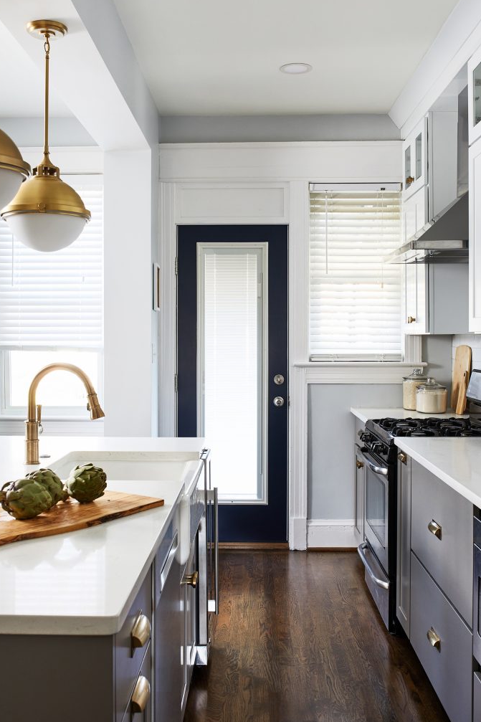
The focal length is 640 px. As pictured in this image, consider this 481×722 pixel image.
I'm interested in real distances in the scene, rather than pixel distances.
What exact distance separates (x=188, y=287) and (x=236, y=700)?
243 centimetres

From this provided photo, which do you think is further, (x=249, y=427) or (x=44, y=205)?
(x=249, y=427)

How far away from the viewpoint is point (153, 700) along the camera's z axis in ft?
4.68

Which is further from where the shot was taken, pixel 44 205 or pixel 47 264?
pixel 47 264

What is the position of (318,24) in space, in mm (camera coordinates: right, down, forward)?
(348, -1498, 2833)

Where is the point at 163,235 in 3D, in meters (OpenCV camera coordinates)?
(-0.48, -0.79, 4.02)

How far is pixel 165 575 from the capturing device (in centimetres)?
160

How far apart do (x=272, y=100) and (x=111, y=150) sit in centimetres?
100

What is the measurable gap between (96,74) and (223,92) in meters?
1.23

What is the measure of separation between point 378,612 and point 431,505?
106cm

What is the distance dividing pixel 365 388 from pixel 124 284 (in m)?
1.63

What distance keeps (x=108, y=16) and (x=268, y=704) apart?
8.84 feet

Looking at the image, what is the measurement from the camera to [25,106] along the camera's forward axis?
12.6ft

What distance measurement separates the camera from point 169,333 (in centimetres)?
403

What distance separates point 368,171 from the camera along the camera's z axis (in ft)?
13.1

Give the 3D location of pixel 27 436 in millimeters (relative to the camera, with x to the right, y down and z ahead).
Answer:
(-694, 245, 2086)

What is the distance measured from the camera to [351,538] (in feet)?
13.4

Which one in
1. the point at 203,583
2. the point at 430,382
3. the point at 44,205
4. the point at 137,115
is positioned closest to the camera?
the point at 44,205

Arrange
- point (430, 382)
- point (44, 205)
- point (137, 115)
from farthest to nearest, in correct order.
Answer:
point (430, 382)
point (137, 115)
point (44, 205)

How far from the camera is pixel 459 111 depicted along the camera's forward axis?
3.17m

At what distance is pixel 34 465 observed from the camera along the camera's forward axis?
2087 mm

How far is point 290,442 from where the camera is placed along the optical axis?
160 inches
